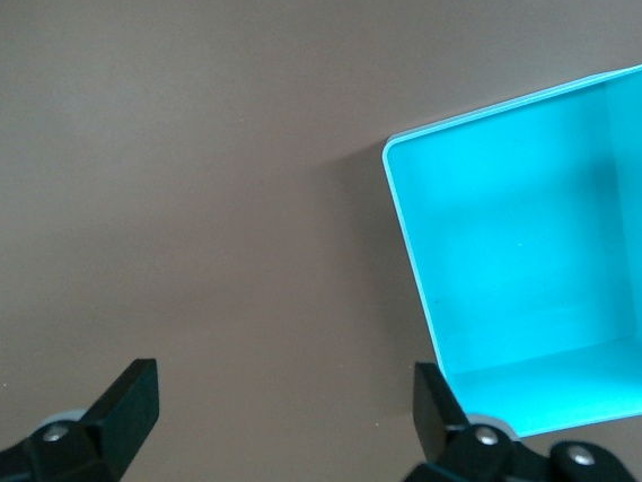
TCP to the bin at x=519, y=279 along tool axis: 317 mm
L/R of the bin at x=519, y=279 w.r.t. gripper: Right
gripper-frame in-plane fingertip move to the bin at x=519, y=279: Right by 238 mm, down by 52 mm
